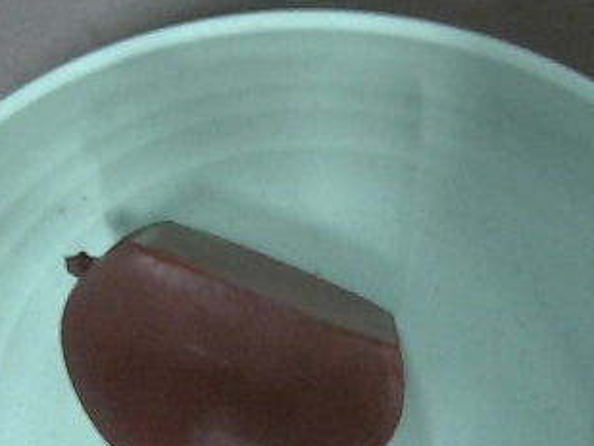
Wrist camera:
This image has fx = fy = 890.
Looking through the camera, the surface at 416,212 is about 18 cm away.
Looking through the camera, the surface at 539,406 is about 19 cm away.
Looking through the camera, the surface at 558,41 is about 17 cm away.
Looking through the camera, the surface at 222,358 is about 15 cm away.
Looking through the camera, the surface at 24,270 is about 18 cm away.
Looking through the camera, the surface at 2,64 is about 18 cm away.
